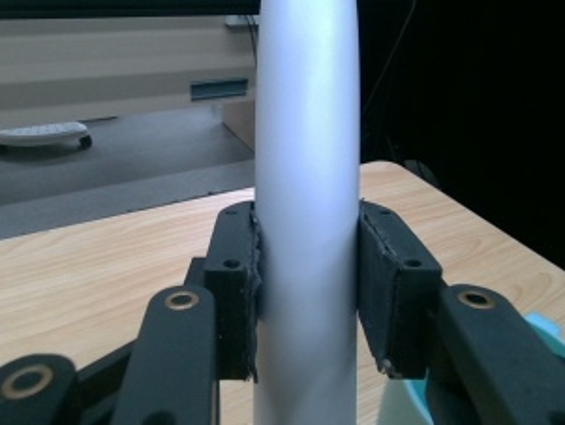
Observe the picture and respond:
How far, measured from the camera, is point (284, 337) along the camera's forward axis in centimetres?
8.7

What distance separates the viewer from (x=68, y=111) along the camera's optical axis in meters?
1.214

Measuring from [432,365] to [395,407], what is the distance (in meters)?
0.118

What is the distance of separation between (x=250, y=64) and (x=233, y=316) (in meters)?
1.456

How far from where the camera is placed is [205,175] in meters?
1.624

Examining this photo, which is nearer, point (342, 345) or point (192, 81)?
point (342, 345)

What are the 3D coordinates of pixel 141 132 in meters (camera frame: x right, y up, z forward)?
(-0.672, 0.380, 1.906)

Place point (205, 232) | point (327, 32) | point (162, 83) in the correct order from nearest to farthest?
point (327, 32) < point (205, 232) < point (162, 83)

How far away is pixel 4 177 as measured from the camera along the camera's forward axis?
4.849 feet

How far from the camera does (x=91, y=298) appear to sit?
1.027ft

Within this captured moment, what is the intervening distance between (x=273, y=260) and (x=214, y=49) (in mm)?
1371

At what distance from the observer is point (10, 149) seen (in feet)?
5.434

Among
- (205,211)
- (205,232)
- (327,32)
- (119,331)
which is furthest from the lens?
(205,211)

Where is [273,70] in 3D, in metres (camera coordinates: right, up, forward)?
(-0.002, 0.030, 0.086)

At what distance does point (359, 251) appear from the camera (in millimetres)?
93

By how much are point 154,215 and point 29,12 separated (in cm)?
92.2

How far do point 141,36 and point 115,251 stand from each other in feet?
3.412

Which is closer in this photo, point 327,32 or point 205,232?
point 327,32

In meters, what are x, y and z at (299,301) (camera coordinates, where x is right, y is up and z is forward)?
(0.003, -0.019, 0.086)

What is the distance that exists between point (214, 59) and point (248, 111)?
452 millimetres

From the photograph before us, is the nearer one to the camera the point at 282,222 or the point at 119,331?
the point at 282,222

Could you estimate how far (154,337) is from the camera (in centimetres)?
5.8

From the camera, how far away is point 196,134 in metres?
1.934
